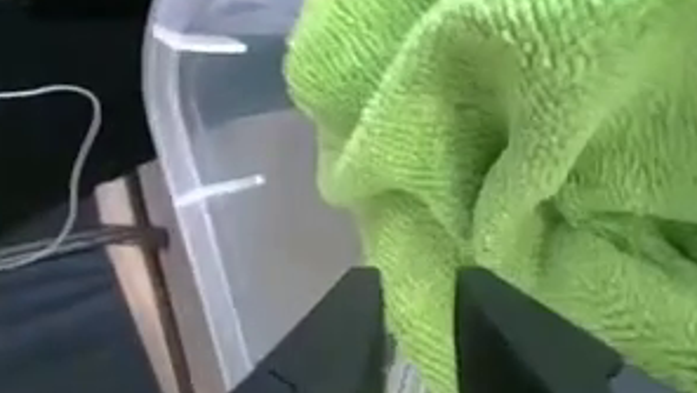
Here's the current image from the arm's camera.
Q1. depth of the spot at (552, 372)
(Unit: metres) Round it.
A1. I'd estimate 0.07m.

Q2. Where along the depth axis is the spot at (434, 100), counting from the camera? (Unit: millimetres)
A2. Approximately 118mm.

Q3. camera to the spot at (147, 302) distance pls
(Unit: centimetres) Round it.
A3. I'd estimate 193cm.

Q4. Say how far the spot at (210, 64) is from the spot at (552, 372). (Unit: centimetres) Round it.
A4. Estimated: 13cm.

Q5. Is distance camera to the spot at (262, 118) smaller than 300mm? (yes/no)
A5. Yes.

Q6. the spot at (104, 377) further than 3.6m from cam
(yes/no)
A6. No.

